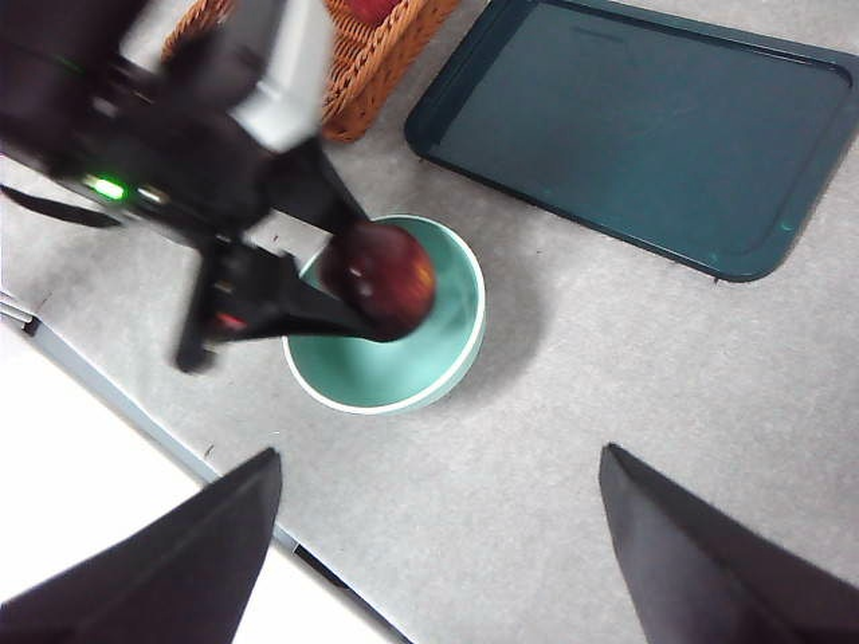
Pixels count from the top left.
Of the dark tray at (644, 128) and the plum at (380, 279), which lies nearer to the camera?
plum
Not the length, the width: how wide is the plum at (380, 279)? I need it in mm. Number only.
58
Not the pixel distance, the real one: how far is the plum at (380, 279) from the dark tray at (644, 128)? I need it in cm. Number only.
21.8
